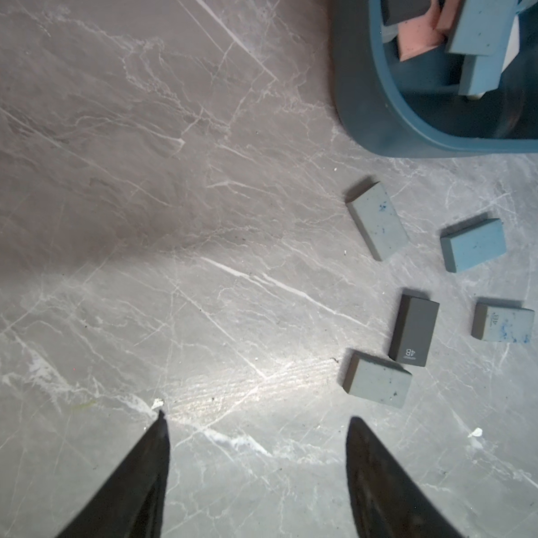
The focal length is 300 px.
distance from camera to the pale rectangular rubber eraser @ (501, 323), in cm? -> 22.5
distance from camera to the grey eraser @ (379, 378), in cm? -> 20.9
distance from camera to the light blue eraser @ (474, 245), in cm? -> 21.5
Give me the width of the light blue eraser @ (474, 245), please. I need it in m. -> 0.027
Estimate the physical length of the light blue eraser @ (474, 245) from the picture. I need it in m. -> 0.047
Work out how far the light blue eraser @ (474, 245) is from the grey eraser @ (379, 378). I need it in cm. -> 11.2
